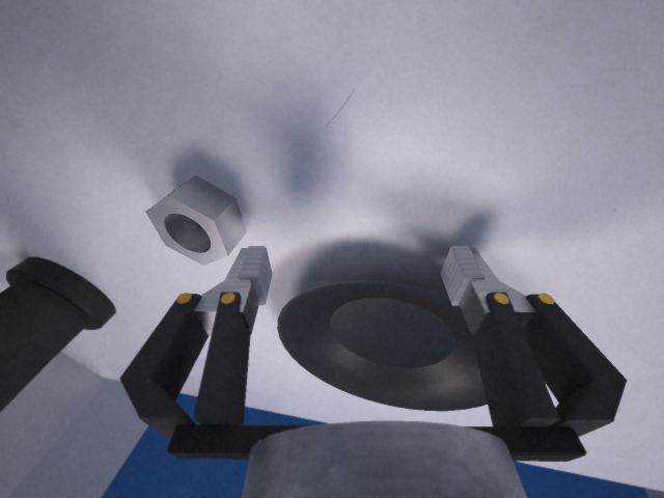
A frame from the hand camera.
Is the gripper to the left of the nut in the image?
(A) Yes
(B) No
B
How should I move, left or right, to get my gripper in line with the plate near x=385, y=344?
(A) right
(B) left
A
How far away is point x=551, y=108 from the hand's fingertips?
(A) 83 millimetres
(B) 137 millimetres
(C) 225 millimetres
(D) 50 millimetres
A
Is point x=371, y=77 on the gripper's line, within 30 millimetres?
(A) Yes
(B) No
B
